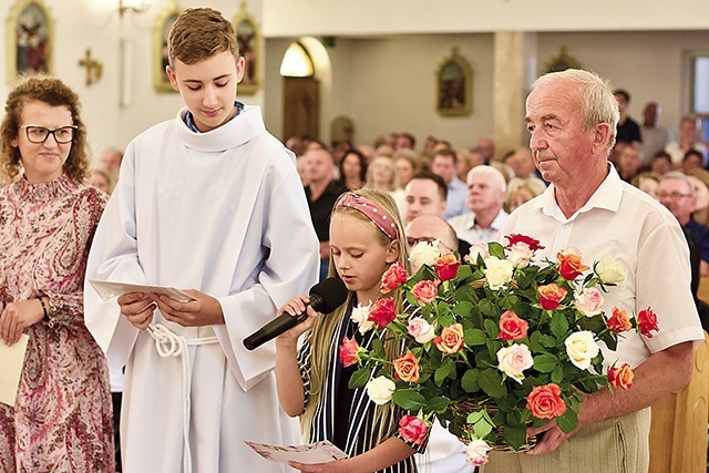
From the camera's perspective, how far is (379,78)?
23.6m

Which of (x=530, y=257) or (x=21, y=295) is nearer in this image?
(x=530, y=257)

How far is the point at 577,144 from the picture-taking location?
2982 millimetres

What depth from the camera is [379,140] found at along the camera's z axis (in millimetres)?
20281

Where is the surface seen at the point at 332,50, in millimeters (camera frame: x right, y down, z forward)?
(-416, -3586, 23234)

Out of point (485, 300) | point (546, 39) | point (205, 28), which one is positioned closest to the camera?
point (485, 300)

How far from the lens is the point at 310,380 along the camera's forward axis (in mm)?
3379

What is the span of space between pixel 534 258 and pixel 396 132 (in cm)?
2073

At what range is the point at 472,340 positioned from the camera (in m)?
2.62

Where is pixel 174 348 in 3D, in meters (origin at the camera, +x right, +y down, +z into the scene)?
(-0.52, 0.32, 3.50)

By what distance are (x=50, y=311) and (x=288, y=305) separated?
106 cm

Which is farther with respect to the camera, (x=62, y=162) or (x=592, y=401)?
(x=62, y=162)

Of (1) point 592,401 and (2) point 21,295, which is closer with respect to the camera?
(1) point 592,401

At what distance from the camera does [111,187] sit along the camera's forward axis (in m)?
10.9

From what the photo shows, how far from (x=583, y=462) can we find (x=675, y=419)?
1173 millimetres

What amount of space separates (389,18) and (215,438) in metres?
15.9

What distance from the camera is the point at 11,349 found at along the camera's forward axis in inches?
152

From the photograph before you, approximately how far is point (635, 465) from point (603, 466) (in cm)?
8

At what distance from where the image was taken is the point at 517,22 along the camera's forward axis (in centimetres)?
1811

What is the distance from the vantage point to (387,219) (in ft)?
10.9

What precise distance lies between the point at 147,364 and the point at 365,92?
2058 cm

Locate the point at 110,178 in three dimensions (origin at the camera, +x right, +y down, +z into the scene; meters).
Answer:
(-2.22, -0.52, 10.94)

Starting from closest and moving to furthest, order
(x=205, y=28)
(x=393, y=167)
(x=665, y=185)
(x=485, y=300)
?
(x=485, y=300), (x=205, y=28), (x=665, y=185), (x=393, y=167)
